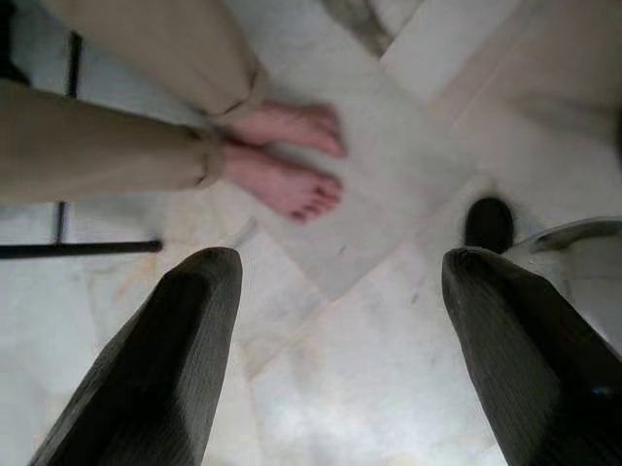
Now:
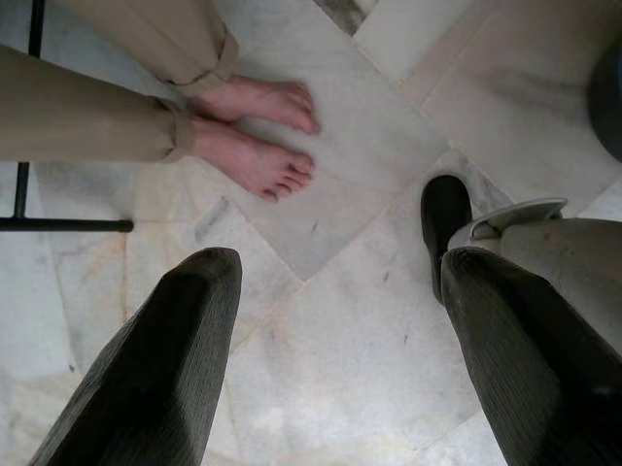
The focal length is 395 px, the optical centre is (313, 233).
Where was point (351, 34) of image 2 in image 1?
[378, 57]
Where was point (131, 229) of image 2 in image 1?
[161, 249]
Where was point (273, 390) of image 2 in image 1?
[301, 410]
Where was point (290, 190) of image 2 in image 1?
[318, 213]
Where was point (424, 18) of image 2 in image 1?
[452, 41]
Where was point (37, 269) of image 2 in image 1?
[70, 286]
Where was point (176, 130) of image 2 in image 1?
[208, 159]
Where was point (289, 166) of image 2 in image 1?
[317, 189]
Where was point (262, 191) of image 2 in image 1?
[291, 214]
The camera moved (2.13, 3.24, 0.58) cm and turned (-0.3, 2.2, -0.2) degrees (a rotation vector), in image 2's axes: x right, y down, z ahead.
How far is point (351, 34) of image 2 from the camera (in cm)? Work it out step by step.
In image 1: (378, 57)
Lens distortion: small
Without the rotation = (378, 57) rotated by (0.3, -2.2, 0.2) degrees = (363, 56)
Disparity in y = 56 - 34 = 22 px
Pixels from centre = 56 - 233 = -177 px
Depth = (focal length × move down - pixels from centre × move ahead) / disparity = (395 × 3.24 - (-177) × 0.58) / 22 = (1279.8 - (-102.66)) / 22 = 1382.46 / 22 = 62.8 cm
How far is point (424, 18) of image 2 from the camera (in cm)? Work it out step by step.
In image 1: (452, 41)
Lens distortion: small
Without the rotation = (452, 41) rotated by (0.3, -2.2, 0.2) degrees = (436, 41)
Disparity in y = 41 - 18 = 23 px
Pixels from centre = 41 - 233 = -192 px
Depth = (focal length × move down - pixels from centre × move ahead) / disparity = (395 × 3.24 - (-192) × 0.58) / 23 = (1279.8 - (-111.36)) / 23 = 1391.16 / 23 = 60.5 cm
